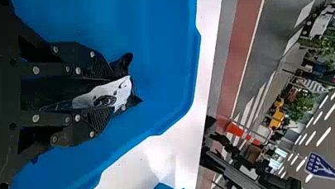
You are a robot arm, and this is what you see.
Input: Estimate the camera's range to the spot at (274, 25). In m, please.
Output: Around 3.72 metres.
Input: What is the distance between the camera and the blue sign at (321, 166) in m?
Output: Around 2.90 metres.
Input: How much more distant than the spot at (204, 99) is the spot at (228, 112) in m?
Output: Around 3.24 metres.
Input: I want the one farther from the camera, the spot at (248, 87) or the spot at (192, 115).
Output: The spot at (248, 87).
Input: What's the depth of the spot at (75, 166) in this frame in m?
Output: Around 0.19 metres.
